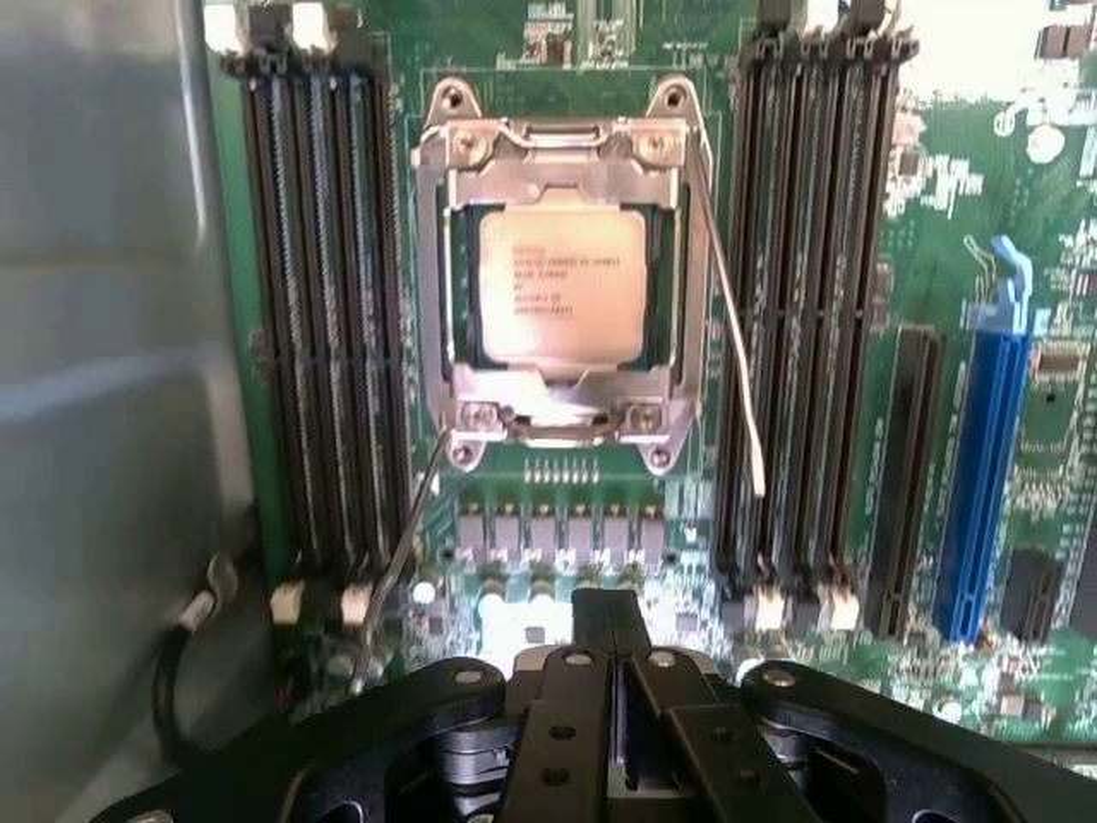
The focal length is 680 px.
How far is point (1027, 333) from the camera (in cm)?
16.4
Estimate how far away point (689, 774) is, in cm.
7.7
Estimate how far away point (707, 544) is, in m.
0.20
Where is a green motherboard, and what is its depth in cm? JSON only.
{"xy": [960, 155], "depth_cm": 16.8}
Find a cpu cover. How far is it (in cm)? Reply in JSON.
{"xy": [556, 158], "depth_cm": 16.6}
